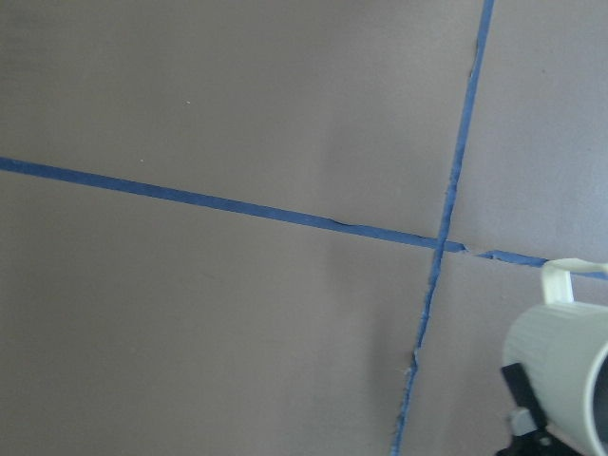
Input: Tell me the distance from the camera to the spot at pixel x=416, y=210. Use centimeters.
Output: 41.9
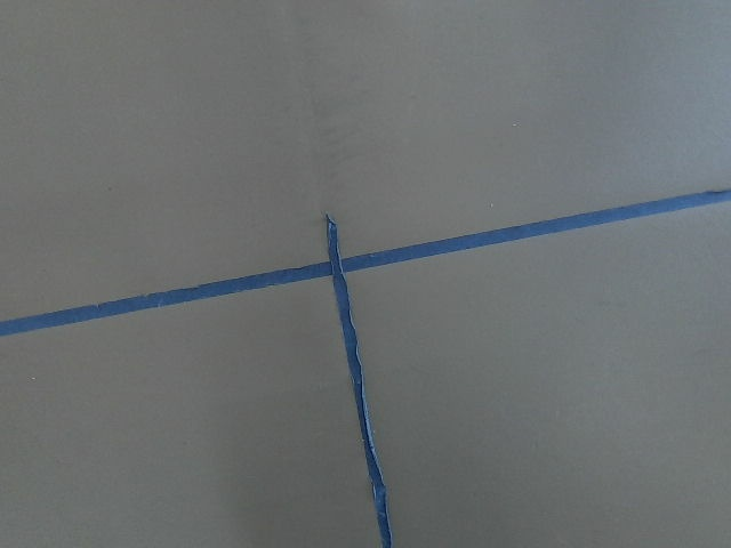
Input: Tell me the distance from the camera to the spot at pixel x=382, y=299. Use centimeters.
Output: 38.2
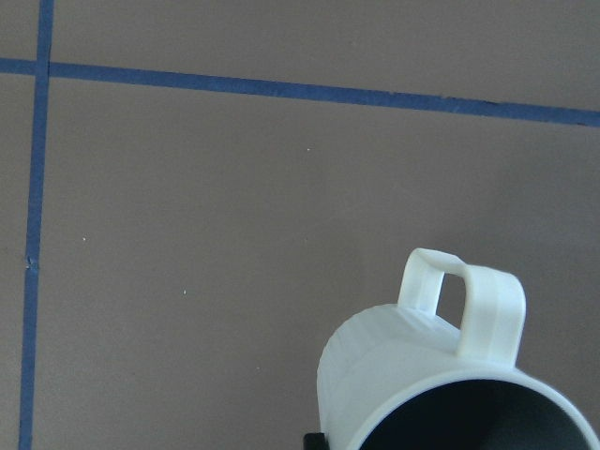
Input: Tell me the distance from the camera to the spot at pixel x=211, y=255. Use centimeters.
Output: 26.1
